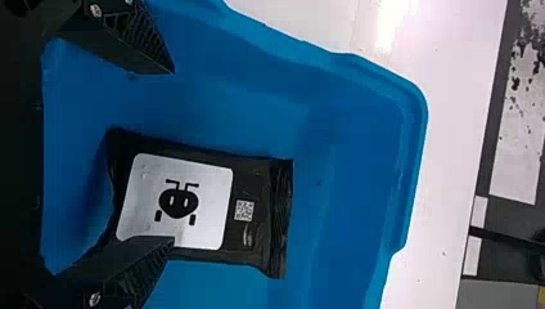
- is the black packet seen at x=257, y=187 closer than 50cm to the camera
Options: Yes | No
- Yes
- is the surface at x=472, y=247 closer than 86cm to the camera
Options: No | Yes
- No
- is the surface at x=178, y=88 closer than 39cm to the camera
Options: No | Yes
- Yes
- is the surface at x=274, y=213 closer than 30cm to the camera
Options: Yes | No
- Yes
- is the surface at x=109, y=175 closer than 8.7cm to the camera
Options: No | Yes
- No
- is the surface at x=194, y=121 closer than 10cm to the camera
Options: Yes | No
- No
